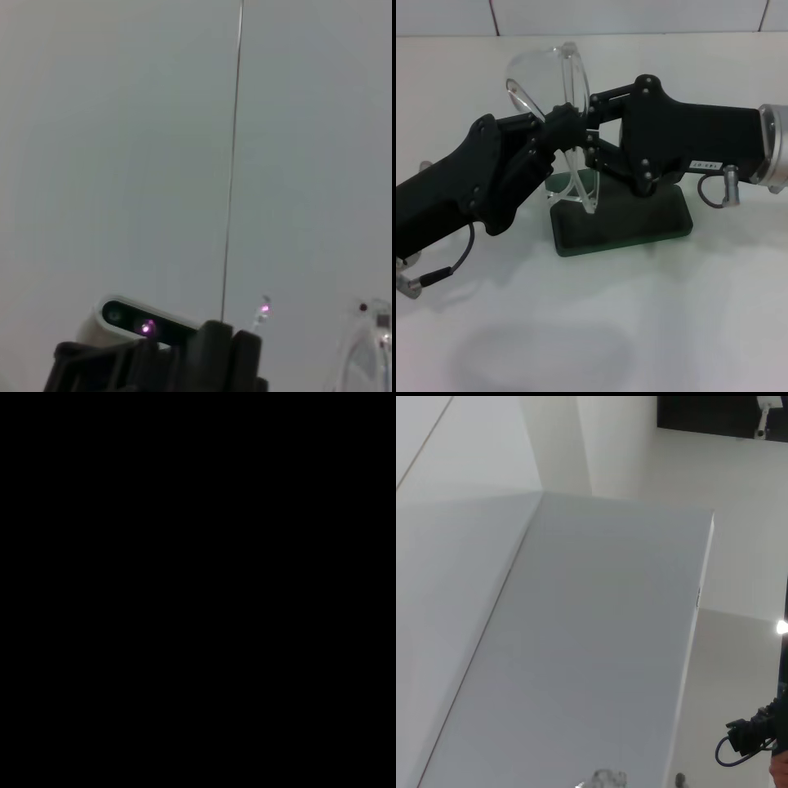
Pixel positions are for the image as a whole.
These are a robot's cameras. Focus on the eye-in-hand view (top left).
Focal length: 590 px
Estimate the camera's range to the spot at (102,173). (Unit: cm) 72.3 cm
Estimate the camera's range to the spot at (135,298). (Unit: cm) 70.9 cm
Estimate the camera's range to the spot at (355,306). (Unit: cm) 71.1 cm
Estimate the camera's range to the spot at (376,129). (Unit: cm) 72.6 cm
